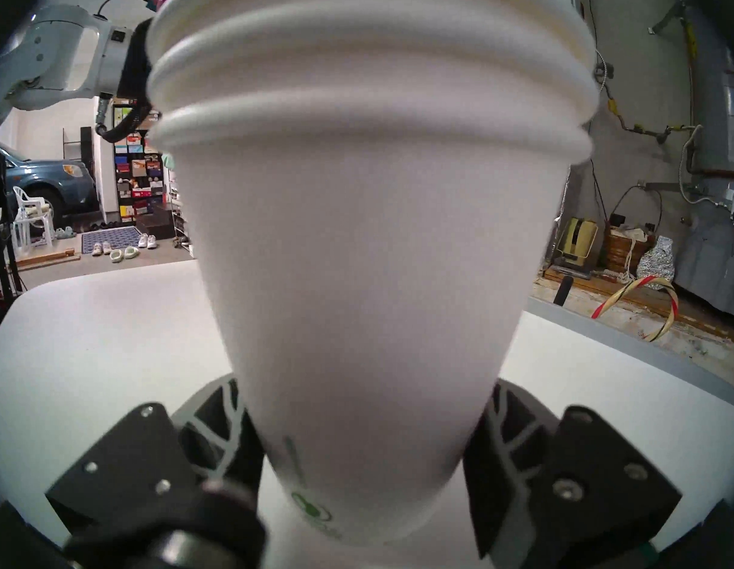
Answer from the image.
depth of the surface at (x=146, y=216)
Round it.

374 cm

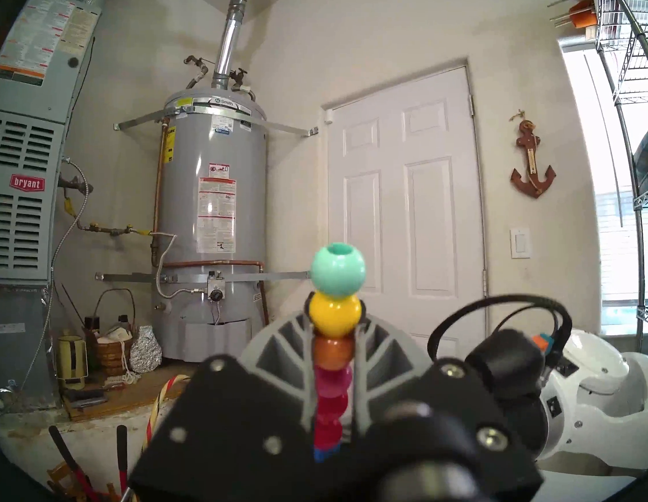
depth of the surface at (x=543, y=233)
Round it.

94 cm

